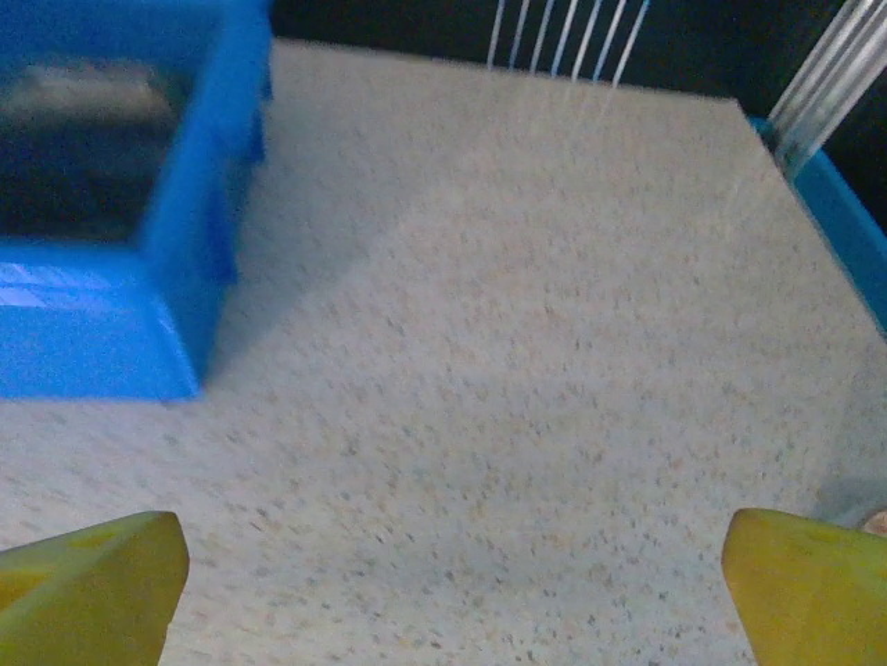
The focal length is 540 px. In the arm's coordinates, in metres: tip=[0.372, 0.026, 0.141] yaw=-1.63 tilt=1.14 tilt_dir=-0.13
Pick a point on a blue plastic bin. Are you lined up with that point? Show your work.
Blue plastic bin: at (106, 319)
Where the gripper would land if it went straight down: (398, 657)
Gap right in the picture: about -0.103 m
Gap up in the picture: about 0.082 m
Picture right, in the arm's axes = (cos(yaw), sin(yaw)) = (cos(-1.63), sin(-1.63)) = (-0.059, -0.998)
Picture up, in the arm's axes = (-sin(yaw), cos(yaw)) = (0.998, -0.059)
Move = gap right * picture right + gap up * picture up = -0.103 * (-0.059, -0.998) + 0.082 * (0.998, -0.059) = (0.088, 0.098) m
New position = tip + move = (0.372, 0.026) + (0.088, 0.098) = (0.460, 0.124) m
Length of the move = sqrt(0.088^2 + 0.098^2) = 0.132 m
Lined up (within 0.02 m)? 0.132 >= 0.02, so no
